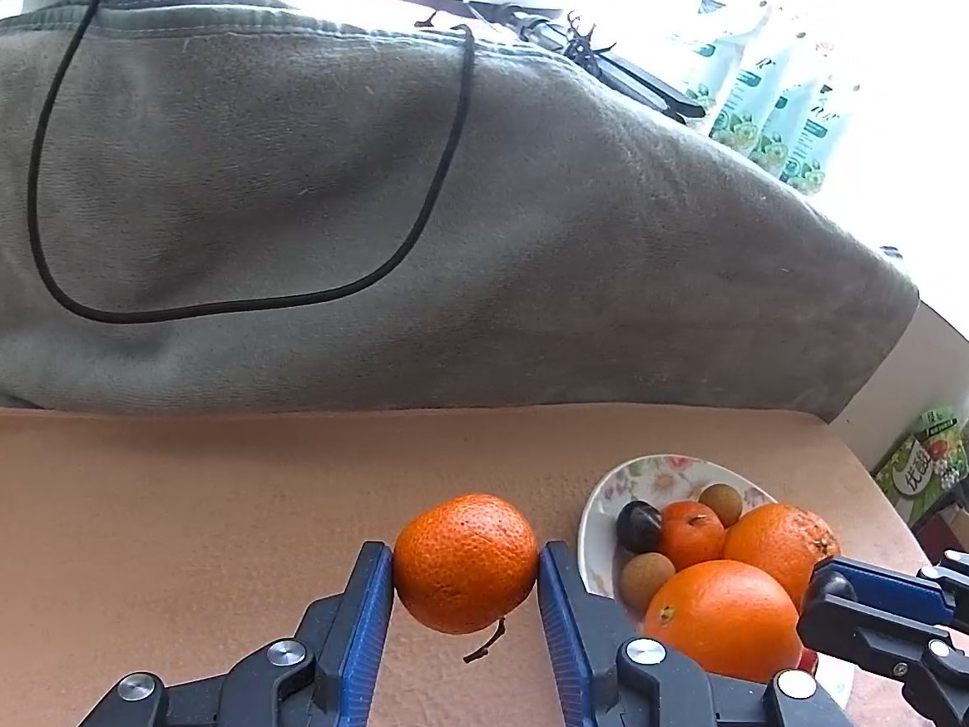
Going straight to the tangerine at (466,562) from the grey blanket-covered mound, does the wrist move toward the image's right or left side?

Right

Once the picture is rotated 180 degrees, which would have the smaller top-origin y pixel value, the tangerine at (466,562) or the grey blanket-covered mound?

The tangerine

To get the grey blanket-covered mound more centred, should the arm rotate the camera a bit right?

No

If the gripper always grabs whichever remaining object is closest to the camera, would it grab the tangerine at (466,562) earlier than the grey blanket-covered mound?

Yes

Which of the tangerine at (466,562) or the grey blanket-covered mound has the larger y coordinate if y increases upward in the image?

The grey blanket-covered mound

